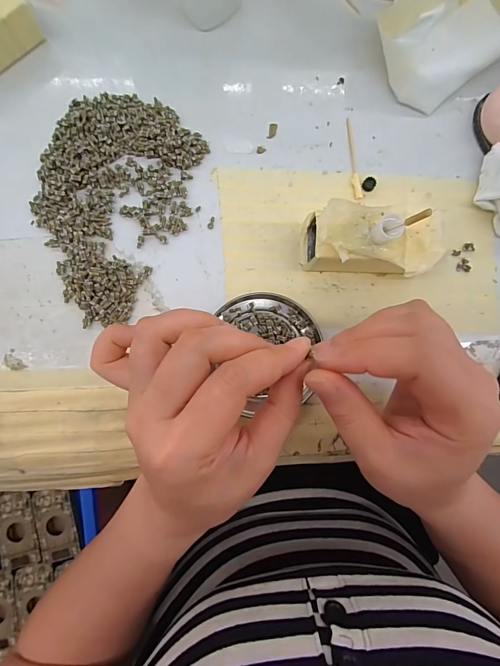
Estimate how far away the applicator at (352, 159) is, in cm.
24.6
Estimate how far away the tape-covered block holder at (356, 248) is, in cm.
21.9
